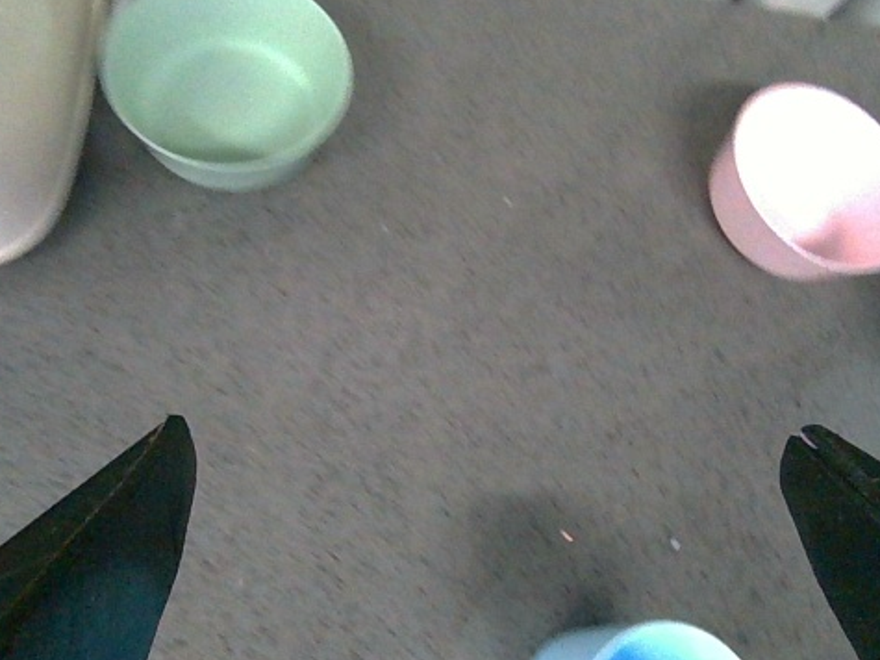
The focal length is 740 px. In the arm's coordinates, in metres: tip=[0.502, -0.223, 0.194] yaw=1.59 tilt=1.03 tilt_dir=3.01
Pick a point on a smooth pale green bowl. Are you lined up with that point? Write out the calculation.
Smooth pale green bowl: at (225, 69)
Spot straight below the gripper: (275, 605)
Offset right in the picture: about -0.059 m
Offset up in the picture: about 0.266 m
Picture right, in the arm's axes = (cos(yaw), sin(yaw)) = (cos(1.59), sin(1.59)) = (-0.019, 1.000)
Picture up, in the arm's axes = (-sin(yaw), cos(yaw)) = (-1.000, -0.019)
Move = offset right * picture right + offset up * picture up = -0.059 * (-0.019, 1.000) + 0.266 * (-1.000, -0.019) = (-0.265, -0.064) m
Target = tip + move = (0.502, -0.223) + (-0.265, -0.064) = (0.237, -0.287) m
Length of the move = sqrt((-0.265)^2 + (-0.064)^2) = 0.273 m
Lined up (within 0.02 m)? 0.273 >= 0.02, so no
